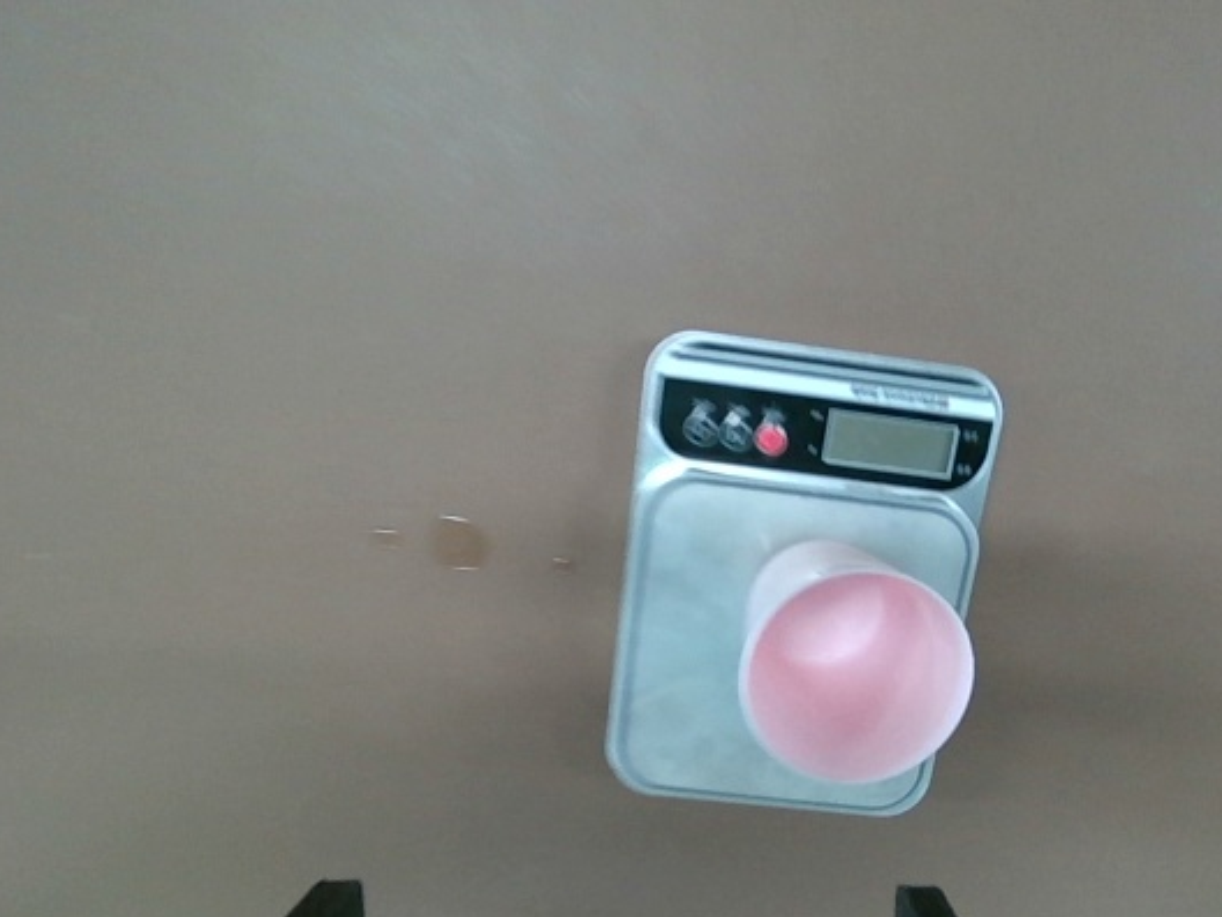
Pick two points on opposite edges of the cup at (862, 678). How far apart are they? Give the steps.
Physical size ≈ 8.0 cm
Edge pixels: (747, 620), (956, 725)
Size in pixels = sqrt((956 - 747)^2 + (725 - 620)^2) = 234 px
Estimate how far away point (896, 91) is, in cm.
35.4
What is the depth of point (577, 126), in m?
0.355
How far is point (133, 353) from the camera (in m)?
0.375
